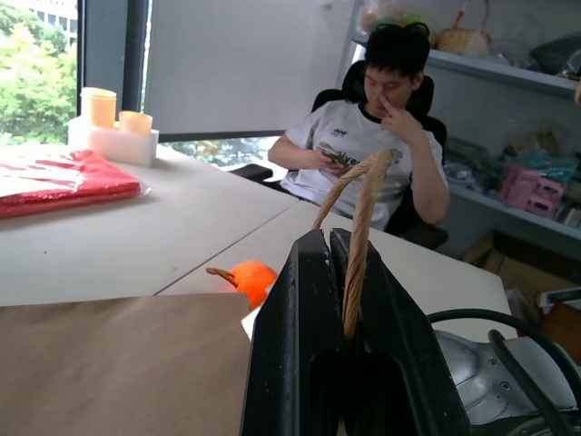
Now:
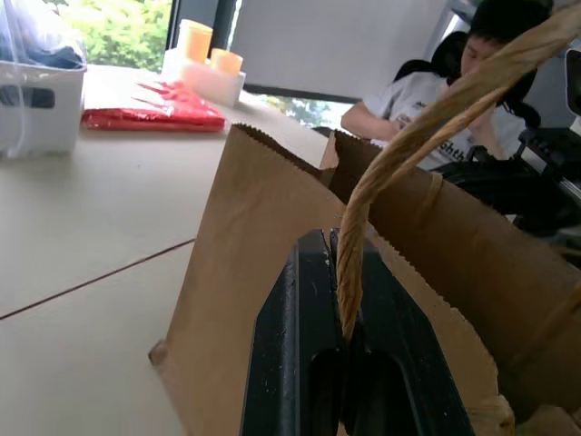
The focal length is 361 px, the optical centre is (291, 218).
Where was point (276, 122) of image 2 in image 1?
[196, 173]
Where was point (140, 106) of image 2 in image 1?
[42, 187]
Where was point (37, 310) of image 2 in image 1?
out of view
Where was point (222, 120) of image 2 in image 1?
[137, 184]
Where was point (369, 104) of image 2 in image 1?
[291, 137]
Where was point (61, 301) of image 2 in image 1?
out of view
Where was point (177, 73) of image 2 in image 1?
[84, 141]
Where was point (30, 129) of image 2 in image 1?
out of view
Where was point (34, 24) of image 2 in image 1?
out of view
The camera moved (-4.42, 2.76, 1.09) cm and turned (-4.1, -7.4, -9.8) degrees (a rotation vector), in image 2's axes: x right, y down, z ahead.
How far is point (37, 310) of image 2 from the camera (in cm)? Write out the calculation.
In image 1: out of view, so can't triangulate
Depth ~ 22.4 cm
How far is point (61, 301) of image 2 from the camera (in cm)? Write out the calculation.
In image 1: out of view, so can't triangulate
Depth ~ 23.4 cm
